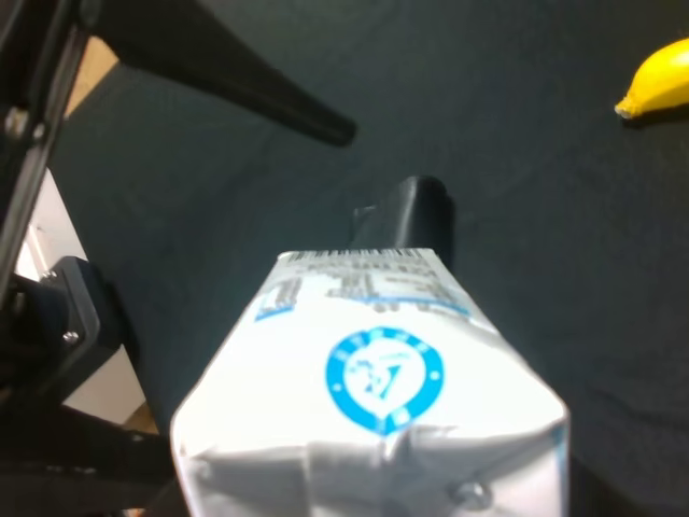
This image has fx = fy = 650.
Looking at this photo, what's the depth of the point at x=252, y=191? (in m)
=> 0.525 m.
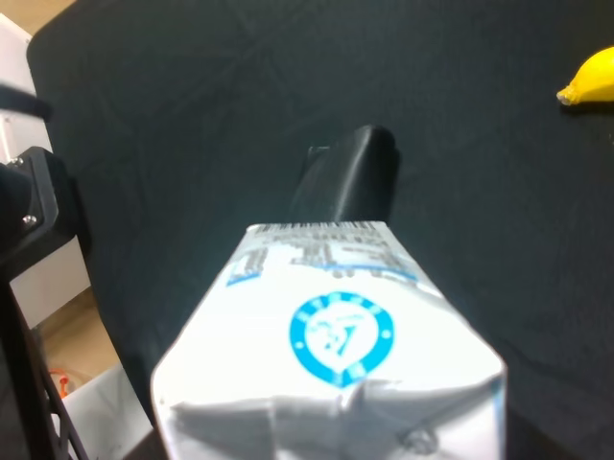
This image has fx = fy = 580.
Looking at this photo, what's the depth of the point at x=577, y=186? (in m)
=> 0.373 m.
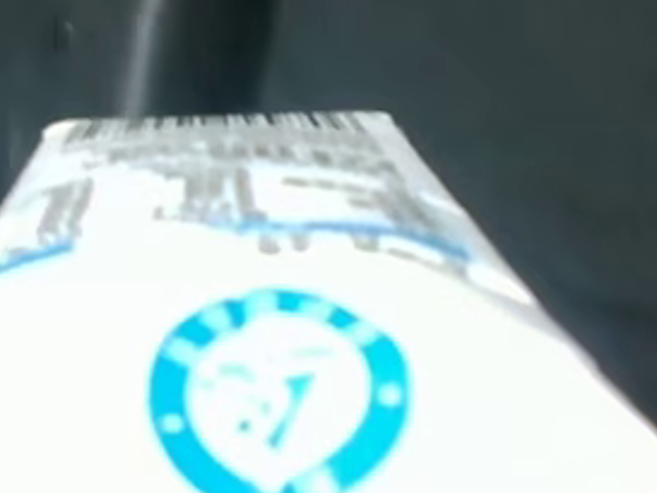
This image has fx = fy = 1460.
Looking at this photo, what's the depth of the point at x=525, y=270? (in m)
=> 0.410 m.
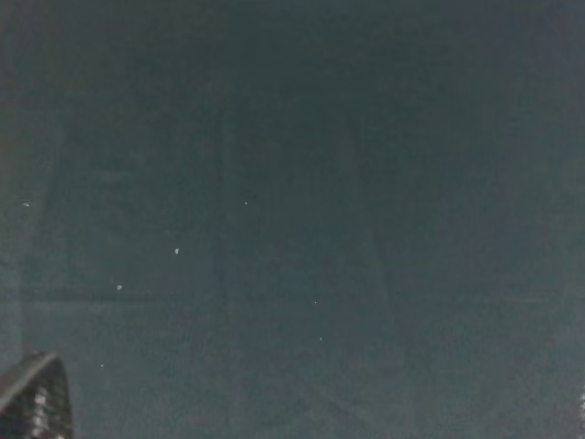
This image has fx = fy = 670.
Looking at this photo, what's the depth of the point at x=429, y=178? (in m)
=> 0.495 m.
